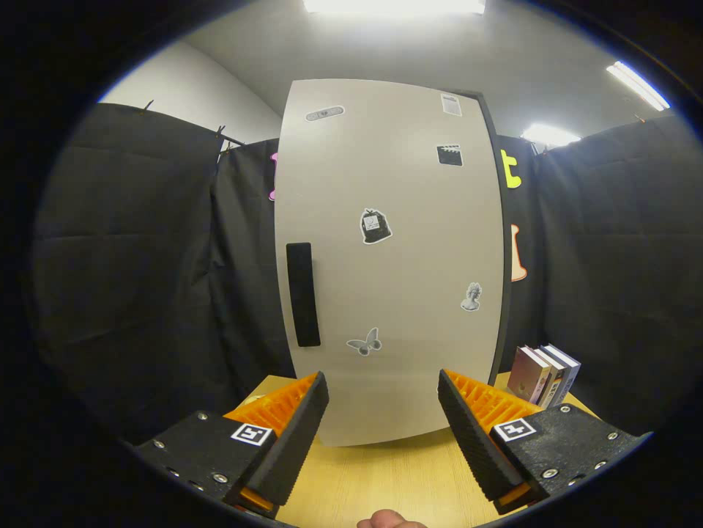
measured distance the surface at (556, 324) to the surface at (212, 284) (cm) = 156
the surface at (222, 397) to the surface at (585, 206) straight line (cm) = 185
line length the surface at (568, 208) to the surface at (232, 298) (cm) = 159
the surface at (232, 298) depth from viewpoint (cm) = 96
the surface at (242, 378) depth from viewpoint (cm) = 90
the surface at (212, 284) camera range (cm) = 95
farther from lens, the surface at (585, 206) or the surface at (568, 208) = surface at (568, 208)
